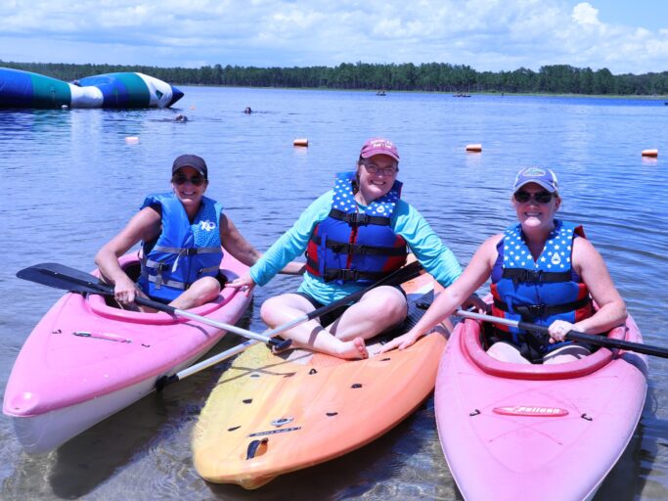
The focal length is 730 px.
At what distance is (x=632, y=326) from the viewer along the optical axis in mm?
4023

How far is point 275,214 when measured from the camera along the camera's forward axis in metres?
9.76

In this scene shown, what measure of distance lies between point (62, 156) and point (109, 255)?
497 inches

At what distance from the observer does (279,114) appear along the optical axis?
119 feet

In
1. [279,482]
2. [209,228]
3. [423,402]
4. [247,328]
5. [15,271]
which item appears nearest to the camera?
[279,482]

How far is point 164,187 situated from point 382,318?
8.70 m

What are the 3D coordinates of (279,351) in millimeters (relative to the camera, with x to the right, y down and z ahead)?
(-310, 573, 4148)

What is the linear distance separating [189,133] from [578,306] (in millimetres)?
20287

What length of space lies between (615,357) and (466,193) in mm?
8341

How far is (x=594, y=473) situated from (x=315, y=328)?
1.79 meters

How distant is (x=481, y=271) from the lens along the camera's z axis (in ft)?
12.3

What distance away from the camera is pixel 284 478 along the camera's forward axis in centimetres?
328

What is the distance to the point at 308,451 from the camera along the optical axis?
9.93 ft

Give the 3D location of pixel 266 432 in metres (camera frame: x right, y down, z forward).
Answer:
(-0.29, 0.79, 3.18)

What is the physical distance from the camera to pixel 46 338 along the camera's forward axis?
381 centimetres

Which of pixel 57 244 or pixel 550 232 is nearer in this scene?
pixel 550 232

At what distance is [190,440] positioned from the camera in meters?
3.68

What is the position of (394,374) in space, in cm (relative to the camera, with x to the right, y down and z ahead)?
(30, 62, 369)

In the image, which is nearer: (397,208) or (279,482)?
(279,482)

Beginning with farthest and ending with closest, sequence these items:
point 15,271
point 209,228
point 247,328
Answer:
point 15,271
point 247,328
point 209,228

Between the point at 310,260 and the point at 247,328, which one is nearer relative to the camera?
the point at 310,260

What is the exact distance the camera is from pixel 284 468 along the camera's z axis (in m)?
2.94

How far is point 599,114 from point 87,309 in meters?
46.4
